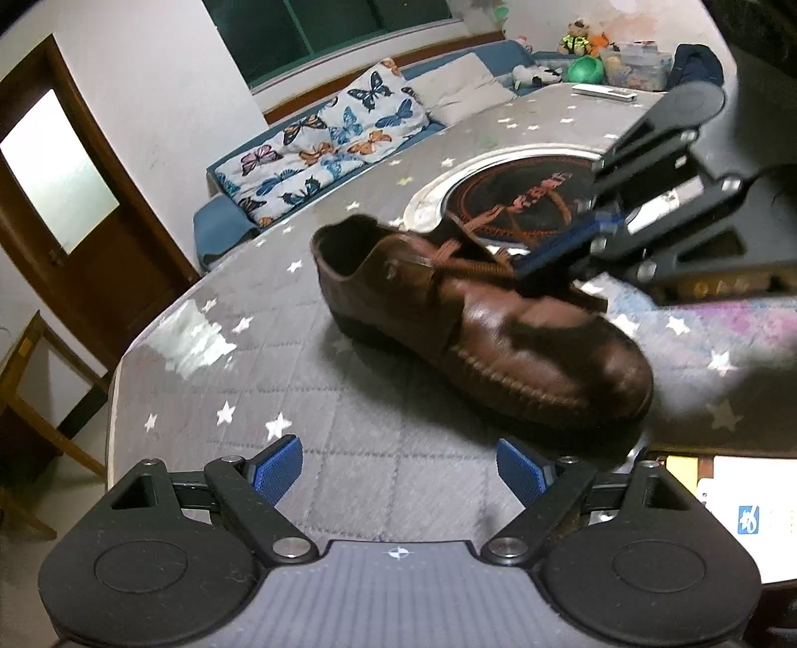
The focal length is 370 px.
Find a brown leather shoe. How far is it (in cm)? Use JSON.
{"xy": [546, 361], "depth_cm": 17.2}
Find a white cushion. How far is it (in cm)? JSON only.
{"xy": [468, 102], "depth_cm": 175.0}
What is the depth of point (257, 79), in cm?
194.8
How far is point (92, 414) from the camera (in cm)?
180.1
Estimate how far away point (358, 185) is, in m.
0.551
